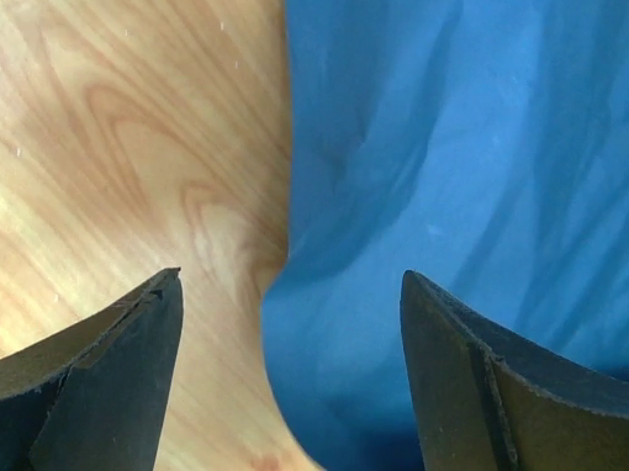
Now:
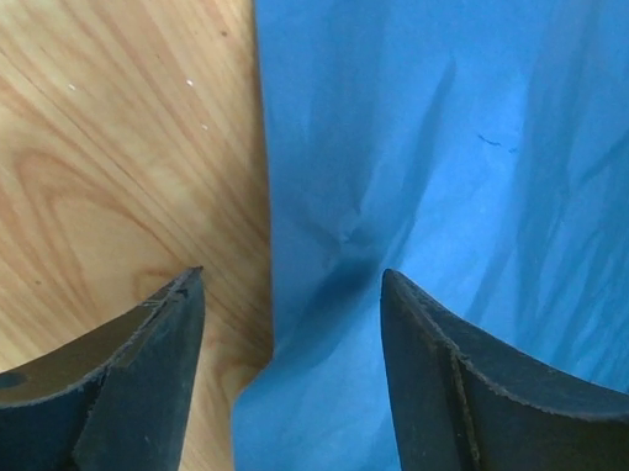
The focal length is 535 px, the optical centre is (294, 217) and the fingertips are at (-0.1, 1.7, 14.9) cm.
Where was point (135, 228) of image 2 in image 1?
[179, 148]
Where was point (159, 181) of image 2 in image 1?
[199, 110]
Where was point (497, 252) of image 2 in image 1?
[512, 181]
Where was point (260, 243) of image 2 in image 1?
[287, 165]
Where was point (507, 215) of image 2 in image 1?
[522, 147]
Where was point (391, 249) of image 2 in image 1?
[403, 175]
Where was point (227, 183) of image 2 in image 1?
[257, 112]
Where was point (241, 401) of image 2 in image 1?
[267, 300]
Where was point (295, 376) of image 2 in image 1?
[317, 282]
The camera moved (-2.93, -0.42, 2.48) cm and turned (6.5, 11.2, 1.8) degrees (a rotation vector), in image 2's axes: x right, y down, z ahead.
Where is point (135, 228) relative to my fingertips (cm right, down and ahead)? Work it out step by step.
Same point in image 1: (179, 148)
Lens distortion: small
Without the rotation = (179, 148) rotated by (-6.5, -11.2, -1.8) degrees = (63, 212)
Parallax in x = 63 - 135 = -72 px
Pixels from centre = 63 - 294 = -231 px
Depth = (focal length · move right - pixels from centre · move ahead) / parallax = (535 · (-2.93) - (-231) · 2.48) / (-72) = (-1567.55 - (-572.88)) / (-72) = -994.67 / (-72) = 13.8 cm
Right of the camera = (x - centre x) · depth / focal length = (135 - 294) · 13.8 / 535 = -4.1 cm
Down from the camera = (y - centre y) · depth / focal length = (228 - 217) · 13.8 / 535 = 0.3 cm
Offset = (right, down, depth) - fingertips = (-4.1, 0.3, 13.8) - (-0.1, 1.7, 14.9) = (-4.0, -1.4, -1.1) cm
Would closing now pinch that exact spot? maybe
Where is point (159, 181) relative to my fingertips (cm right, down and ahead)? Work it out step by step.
Same point in image 1: (199, 110)
Lens distortion: small
Without the rotation = (199, 110) rotated by (-6.5, -11.2, -1.8) degrees = (86, 173)
Parallax in x = 86 - 159 = -73 px
Pixels from centre = 86 - 294 = -208 px
Depth = (focal length · move right - pixels from centre · move ahead) / parallax = (535 · (-2.93) - (-208) · 2.48) / (-73) = (-1567.55 - (-515.84)) / (-73) = -1051.71 / (-73) = 14.4 cm
Right of the camera = (x - centre x) · depth / focal length = (159 - 294) · 14.4 / 535 = -3.6 cm
Down from the camera = (y - centre y) · depth / focal length = (181 - 217) · 14.4 / 535 = -1.0 cm
Offset = (right, down, depth) - fingertips = (-3.6, -1.0, 14.4) - (-0.1, 1.7, 14.9) = (-3.5, -2.7, -0.5) cm
Would closing now pinch that exact spot? no
